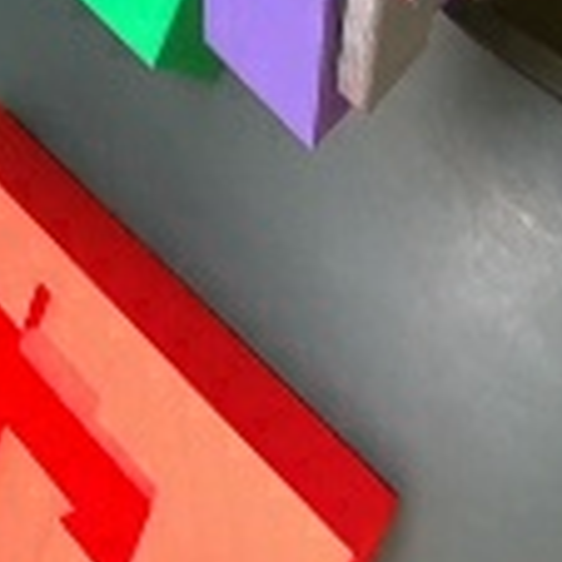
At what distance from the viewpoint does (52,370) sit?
13.82 inches

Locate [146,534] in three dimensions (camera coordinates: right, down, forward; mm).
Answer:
(-46, 64, 276)

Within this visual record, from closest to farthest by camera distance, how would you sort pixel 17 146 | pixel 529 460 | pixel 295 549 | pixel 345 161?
pixel 295 549, pixel 529 460, pixel 345 161, pixel 17 146

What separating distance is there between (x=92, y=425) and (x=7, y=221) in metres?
0.082

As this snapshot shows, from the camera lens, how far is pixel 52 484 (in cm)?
30.6

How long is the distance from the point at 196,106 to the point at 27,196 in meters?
0.073

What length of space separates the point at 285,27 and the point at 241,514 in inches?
6.02

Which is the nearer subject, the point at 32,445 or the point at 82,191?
the point at 32,445

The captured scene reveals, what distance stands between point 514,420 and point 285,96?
0.163 m

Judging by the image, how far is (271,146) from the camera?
0.308m

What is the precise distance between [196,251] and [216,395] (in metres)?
0.067

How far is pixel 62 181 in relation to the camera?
33.5 centimetres

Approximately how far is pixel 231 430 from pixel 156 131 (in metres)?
0.115

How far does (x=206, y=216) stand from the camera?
0.322 m

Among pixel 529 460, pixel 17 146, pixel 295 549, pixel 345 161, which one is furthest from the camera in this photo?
pixel 17 146

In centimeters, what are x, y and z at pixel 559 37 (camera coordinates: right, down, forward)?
(9.3, -6.1, 25.6)

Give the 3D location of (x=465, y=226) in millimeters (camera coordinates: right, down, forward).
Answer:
(65, -15, 279)

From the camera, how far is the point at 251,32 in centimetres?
14.7

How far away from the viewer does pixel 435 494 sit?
0.947 feet

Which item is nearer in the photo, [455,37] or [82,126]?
[455,37]

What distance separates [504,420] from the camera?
0.277m

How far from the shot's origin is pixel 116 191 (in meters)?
0.340

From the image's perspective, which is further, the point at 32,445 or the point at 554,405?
the point at 32,445
